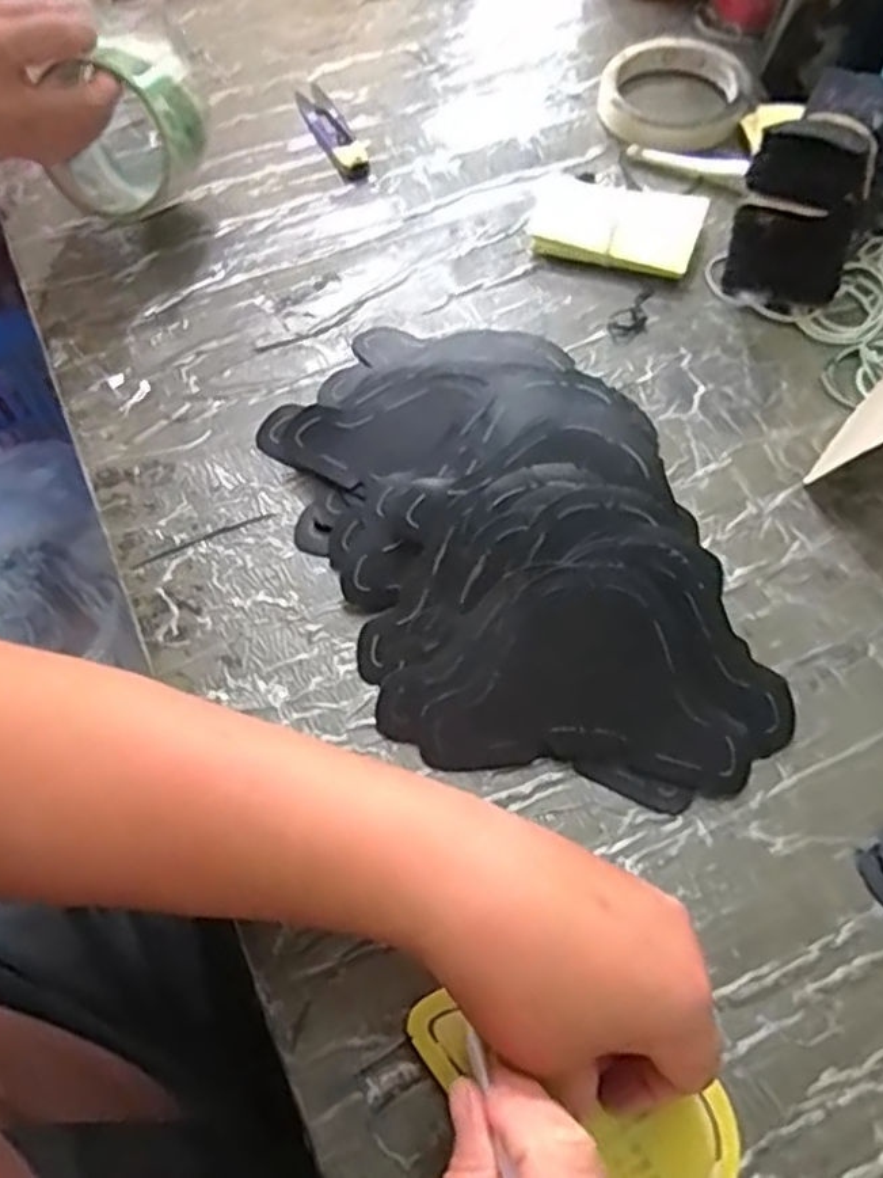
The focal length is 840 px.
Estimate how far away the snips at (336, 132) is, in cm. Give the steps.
Edge pixels: (300, 88), (365, 178)
Physical span ≈ 7.5 cm
Span in pixels = √((365 - 300)² + (178 - 88)²) = 111 px
Depth = focal length · physical span / span in pixels = 840 · 7.5 / 111 = 56.8 cm
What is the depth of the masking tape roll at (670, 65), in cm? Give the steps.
Edge pixels: (596, 98), (756, 97)
Physical span ≈ 10.5 cm
Span in pixels = √((756 - 596)² + (98 - 97)²) = 160 px
Depth = focal length · physical span / span in pixels = 840 · 10.5 / 160 = 55.1 cm
